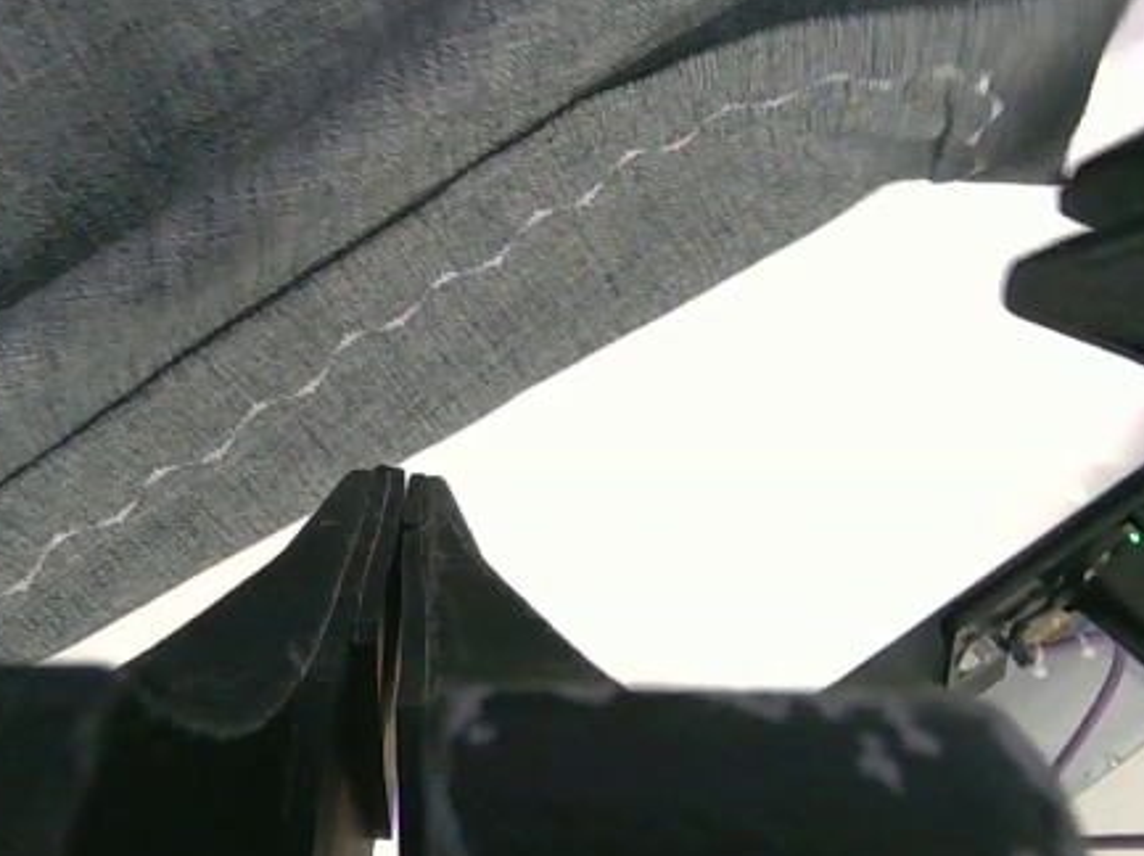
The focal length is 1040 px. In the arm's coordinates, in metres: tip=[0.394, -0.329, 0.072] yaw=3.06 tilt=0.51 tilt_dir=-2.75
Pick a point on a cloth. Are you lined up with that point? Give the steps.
Cloth: pixel (51, 88)
Spot straight below the gripper: (271, 282)
Gap right in the image: about -0.031 m
Gap up in the image: about 0.044 m
Image right, in the arm's axes = (cos(yaw), sin(yaw)) = (cos(3.06), sin(3.06)) = (-0.997, 0.082)
Image up, in the arm's axes = (-sin(yaw), cos(yaw)) = (-0.082, -0.997)
Move = gap right * image right + gap up * image up = -0.031 * (-0.997, 0.082) + 0.044 * (-0.082, -0.997) = (0.027, -0.046) m
New position = tip + move = (0.394, -0.329) + (0.027, -0.046) = (0.421, -0.375) m
Length of the move = sqrt(0.027^2 + (-0.046)^2) = 0.053 m
Lined up (within 0.02 m)? 0.053 >= 0.02, so no
